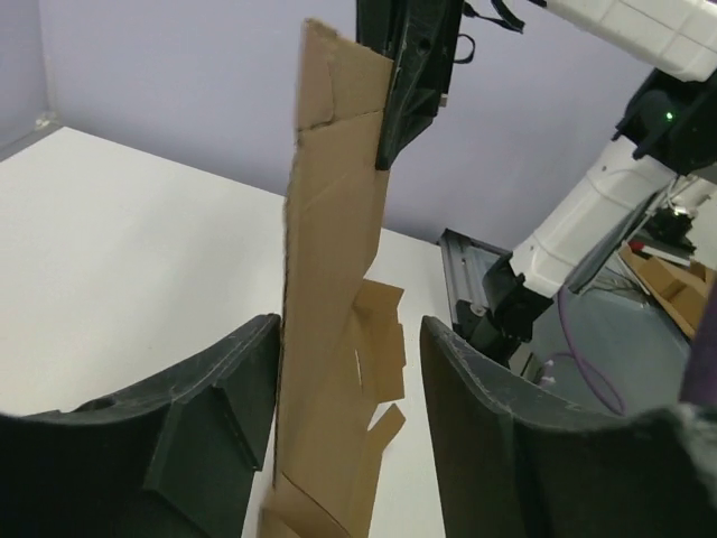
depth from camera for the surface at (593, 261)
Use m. about 0.834 m
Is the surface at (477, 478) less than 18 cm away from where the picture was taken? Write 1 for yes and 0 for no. 1
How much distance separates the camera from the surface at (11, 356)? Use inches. about 16.5 in
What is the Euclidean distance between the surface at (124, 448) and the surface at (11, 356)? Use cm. about 47.9 cm
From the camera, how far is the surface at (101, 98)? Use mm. about 755 mm
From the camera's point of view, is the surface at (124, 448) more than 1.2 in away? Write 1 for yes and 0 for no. 1
